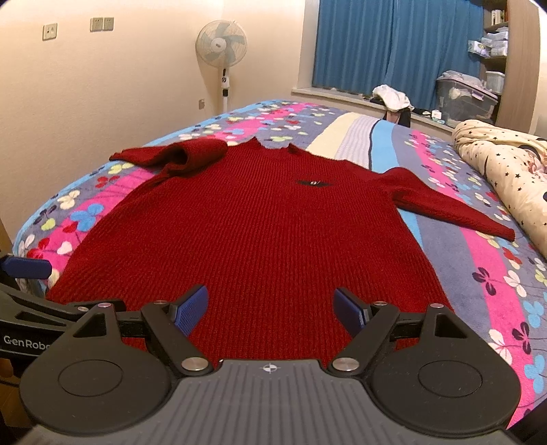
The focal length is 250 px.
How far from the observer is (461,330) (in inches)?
2.53

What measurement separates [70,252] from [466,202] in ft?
3.153

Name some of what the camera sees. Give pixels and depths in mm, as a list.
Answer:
- standing fan [222, 48]: 1676 mm
- dark red knitted sweater [260, 233]: 361 mm
- flowered blanket [485, 274]: 334 mm

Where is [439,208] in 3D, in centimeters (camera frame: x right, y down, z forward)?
(37.1, -4.5, 47.5)

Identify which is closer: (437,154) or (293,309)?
(293,309)

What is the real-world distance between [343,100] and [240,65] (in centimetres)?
97.8

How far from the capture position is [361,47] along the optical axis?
2.079 m

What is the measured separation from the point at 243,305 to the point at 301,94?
2248 millimetres

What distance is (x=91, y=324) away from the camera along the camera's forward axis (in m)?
0.070

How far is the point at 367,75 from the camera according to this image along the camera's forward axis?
2.233 meters

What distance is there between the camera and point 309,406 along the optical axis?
1.72 inches

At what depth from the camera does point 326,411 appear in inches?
1.64

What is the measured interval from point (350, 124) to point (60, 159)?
1.579 metres

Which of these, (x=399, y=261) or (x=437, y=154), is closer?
(x=399, y=261)

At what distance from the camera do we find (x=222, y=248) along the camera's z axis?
0.327m

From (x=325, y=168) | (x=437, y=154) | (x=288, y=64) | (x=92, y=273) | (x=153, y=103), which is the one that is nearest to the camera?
(x=92, y=273)

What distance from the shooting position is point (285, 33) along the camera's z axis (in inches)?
69.01

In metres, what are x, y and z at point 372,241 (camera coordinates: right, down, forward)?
(0.150, 0.019, 0.357)
